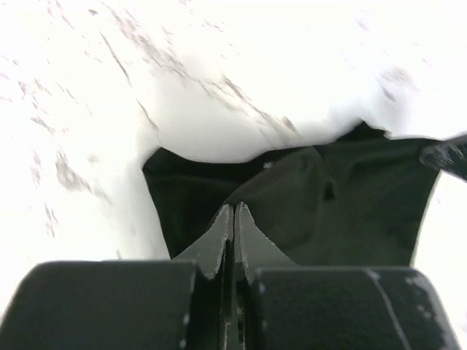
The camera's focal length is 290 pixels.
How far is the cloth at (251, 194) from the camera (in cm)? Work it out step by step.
True size ≈ 24.3 cm
Opposite edges: (151, 194), (429, 194)
Size in the image = 429 - 151 = 278 px
Depth = focal length × true size / size in the image = 290 × 24.3 / 278 = 25.3 cm
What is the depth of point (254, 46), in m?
0.252
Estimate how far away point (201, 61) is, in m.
0.237
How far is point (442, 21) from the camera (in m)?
0.330
